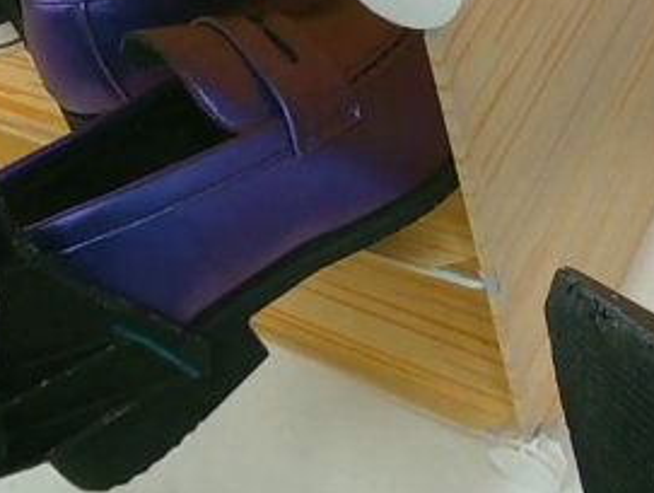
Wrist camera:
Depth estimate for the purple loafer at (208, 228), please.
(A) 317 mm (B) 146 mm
A
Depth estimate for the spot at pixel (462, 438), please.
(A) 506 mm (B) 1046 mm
A
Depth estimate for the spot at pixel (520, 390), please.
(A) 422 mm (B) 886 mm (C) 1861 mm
A
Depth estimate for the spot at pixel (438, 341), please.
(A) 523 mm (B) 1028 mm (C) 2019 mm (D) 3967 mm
A
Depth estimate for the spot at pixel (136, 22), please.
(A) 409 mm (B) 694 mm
A
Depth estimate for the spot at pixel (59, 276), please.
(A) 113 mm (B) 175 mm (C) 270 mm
C
